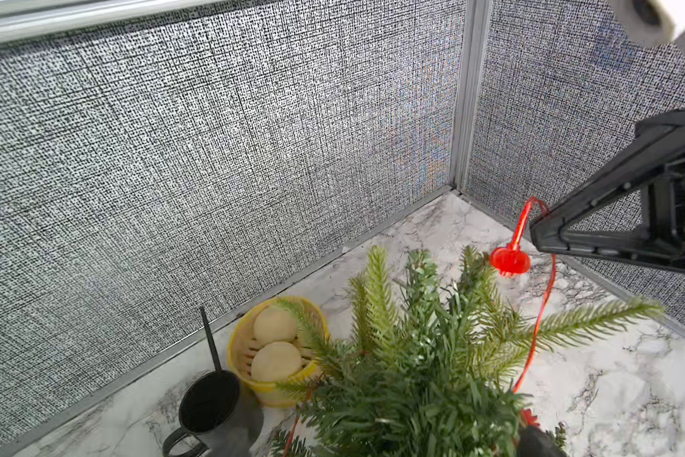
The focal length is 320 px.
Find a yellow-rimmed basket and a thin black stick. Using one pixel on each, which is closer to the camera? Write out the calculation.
Yellow-rimmed basket: at (244, 346), depth ≈ 54.6 cm
Thin black stick: at (208, 334), depth ≈ 43.1 cm
Depths: 43.1 < 54.6
Closer to the camera: thin black stick
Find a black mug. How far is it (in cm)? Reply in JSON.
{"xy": [235, 417], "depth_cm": 42.0}
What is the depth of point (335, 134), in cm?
61.5
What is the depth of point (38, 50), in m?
0.339
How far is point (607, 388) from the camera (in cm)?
50.5
